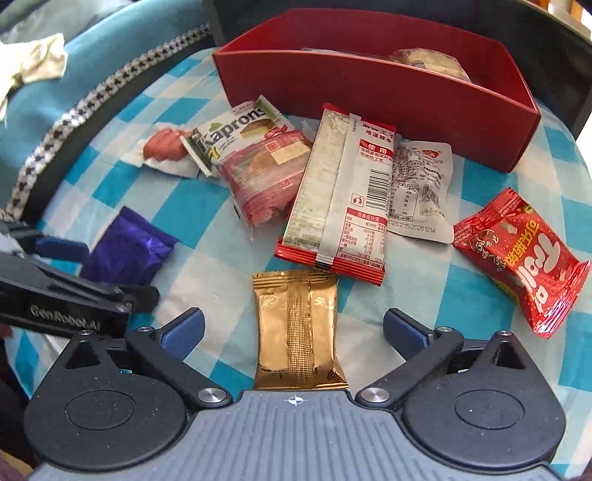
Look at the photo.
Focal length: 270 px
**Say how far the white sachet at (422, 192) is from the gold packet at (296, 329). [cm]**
12.1

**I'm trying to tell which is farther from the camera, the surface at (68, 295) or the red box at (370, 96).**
red box at (370, 96)

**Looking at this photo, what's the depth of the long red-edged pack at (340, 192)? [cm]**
16.4

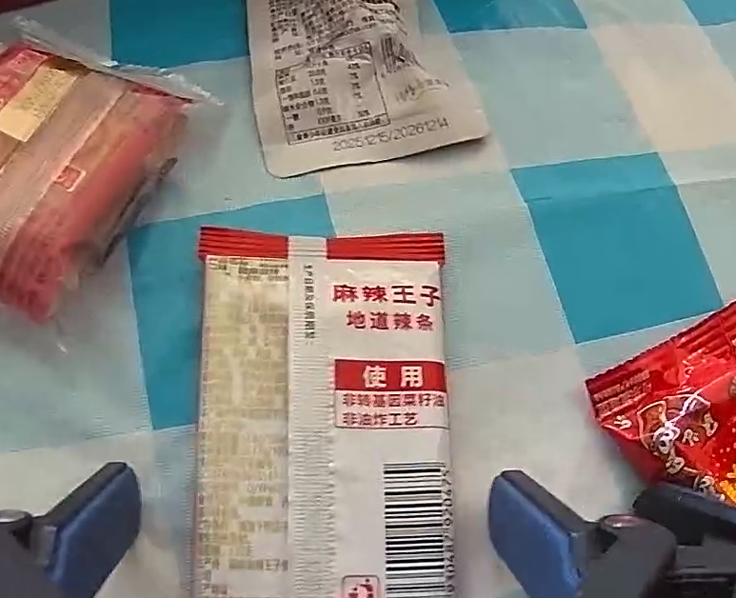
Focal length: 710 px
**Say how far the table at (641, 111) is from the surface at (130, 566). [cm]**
20.6

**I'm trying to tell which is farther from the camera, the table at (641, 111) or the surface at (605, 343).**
table at (641, 111)

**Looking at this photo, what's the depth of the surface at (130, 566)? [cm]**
14.6

